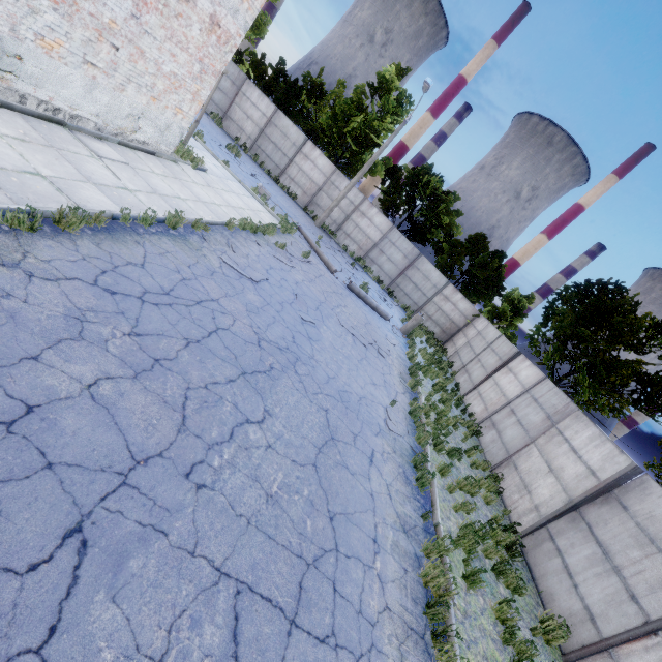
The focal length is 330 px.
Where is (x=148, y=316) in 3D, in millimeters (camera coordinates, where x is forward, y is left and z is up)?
(5270, 2906, 239)

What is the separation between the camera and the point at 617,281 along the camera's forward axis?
15781 millimetres

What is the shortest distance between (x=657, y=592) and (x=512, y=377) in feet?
32.1

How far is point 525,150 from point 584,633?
315 ft

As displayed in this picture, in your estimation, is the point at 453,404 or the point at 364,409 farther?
the point at 453,404

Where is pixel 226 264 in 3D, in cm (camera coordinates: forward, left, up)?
(862, 274, 174)

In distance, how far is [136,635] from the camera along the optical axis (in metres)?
2.64

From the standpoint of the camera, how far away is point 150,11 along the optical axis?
7.41 metres

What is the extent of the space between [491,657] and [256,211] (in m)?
15.2

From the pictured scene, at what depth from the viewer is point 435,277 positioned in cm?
2458

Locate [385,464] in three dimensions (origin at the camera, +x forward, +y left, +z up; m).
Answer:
(7.23, -1.19, -2.93)

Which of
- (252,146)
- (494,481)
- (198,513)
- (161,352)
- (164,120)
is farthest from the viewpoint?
(252,146)

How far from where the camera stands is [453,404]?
601 inches

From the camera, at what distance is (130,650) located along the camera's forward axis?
2.57 metres

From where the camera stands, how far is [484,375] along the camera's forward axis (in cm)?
1747

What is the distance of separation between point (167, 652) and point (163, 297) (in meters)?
4.80

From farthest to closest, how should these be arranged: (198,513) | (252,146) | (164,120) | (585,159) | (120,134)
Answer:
1. (585,159)
2. (252,146)
3. (164,120)
4. (120,134)
5. (198,513)

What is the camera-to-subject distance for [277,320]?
27.8 ft

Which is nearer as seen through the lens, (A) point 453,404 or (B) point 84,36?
(B) point 84,36

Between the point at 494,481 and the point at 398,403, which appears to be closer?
the point at 398,403

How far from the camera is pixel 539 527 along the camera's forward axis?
30.2 feet

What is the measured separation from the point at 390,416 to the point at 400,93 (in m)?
24.2

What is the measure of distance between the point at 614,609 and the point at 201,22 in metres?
16.5
